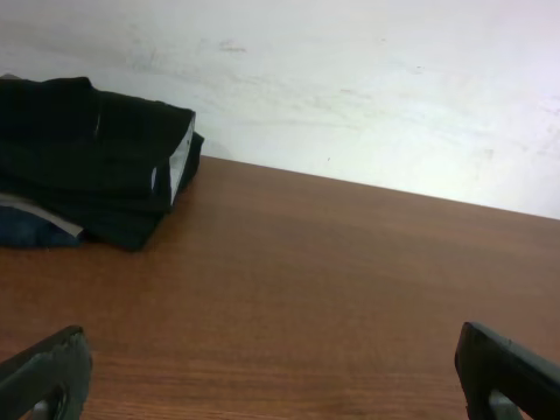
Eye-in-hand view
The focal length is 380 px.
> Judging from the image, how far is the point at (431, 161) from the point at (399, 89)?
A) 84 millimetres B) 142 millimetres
B)
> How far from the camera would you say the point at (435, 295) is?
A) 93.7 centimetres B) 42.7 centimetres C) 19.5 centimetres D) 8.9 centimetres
B)
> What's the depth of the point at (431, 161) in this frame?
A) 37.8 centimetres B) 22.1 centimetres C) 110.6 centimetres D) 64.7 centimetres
D)
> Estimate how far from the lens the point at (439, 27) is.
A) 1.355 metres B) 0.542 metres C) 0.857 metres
B)
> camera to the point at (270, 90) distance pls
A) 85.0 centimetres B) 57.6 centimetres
B)
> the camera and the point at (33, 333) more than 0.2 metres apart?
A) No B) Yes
B)
